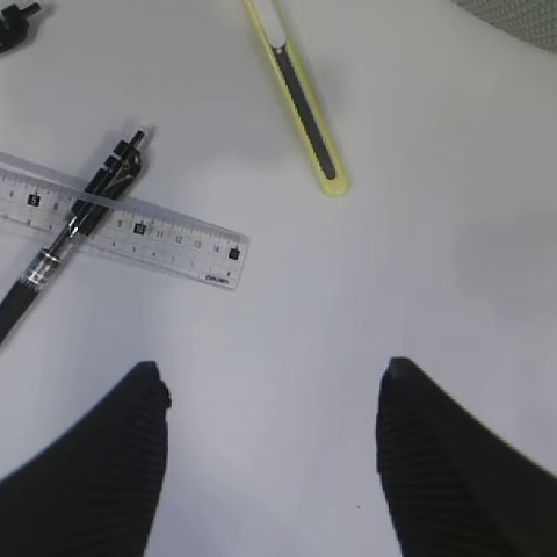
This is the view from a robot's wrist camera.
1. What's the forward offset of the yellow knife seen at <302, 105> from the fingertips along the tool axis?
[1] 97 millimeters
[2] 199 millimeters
[2] 199 millimeters
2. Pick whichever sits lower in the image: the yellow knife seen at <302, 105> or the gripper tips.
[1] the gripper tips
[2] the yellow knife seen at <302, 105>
[1] the gripper tips
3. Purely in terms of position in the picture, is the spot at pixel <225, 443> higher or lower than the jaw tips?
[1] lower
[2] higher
[1] lower
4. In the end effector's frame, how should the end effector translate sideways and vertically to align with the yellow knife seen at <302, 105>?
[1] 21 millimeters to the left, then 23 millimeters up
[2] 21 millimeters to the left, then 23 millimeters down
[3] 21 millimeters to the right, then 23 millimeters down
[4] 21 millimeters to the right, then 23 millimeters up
[4] 21 millimeters to the right, then 23 millimeters up
